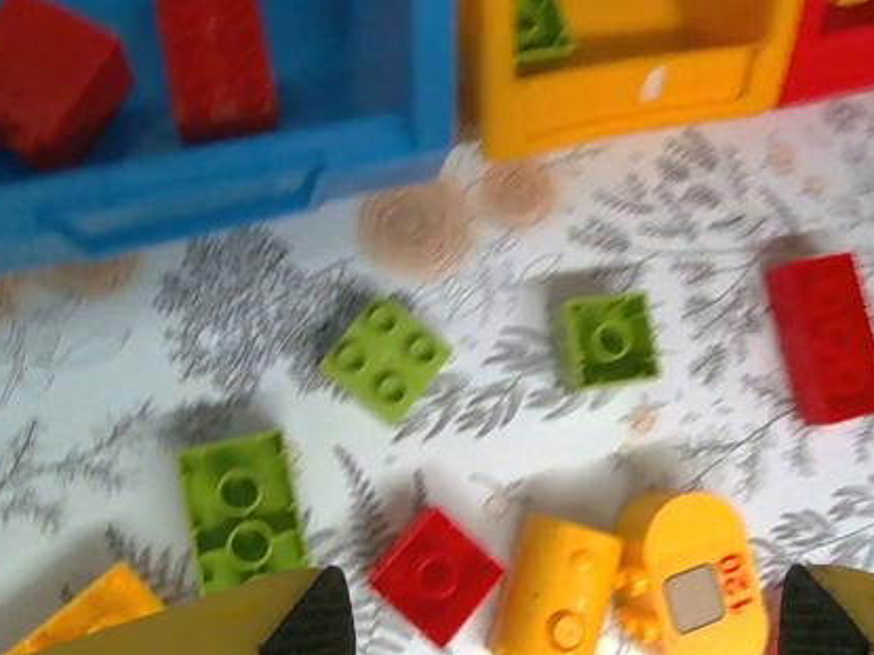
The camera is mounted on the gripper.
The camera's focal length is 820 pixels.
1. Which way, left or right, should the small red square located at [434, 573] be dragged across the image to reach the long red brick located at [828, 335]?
right
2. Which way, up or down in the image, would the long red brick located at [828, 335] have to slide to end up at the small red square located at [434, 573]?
down
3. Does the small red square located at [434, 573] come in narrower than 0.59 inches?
no
